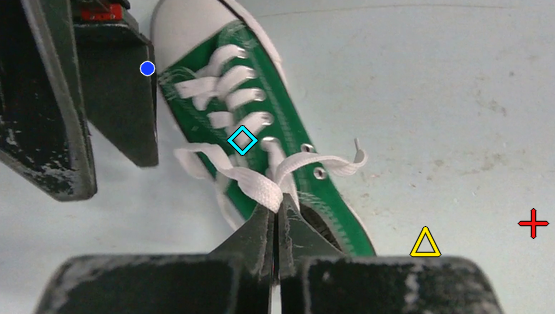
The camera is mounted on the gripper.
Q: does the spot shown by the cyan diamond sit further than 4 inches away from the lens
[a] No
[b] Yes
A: b
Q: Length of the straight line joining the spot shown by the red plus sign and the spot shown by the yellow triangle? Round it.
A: 3 inches
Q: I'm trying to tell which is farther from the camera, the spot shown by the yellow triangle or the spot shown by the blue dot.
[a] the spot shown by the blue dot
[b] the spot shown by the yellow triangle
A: b
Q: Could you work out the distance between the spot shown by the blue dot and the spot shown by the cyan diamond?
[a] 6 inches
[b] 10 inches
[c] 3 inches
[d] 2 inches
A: c
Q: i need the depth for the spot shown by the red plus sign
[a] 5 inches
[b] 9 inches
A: b
